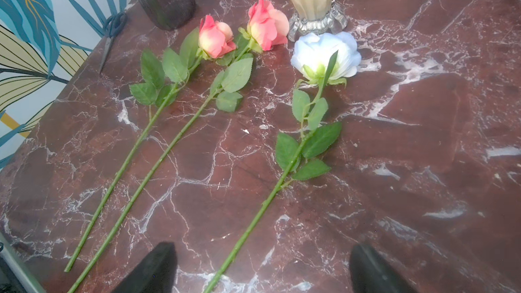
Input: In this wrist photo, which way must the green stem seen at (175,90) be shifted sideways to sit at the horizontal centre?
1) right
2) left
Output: 1) right
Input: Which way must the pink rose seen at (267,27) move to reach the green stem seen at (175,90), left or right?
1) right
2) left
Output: 2) left
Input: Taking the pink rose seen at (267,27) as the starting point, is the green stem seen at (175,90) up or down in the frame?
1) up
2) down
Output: 2) down
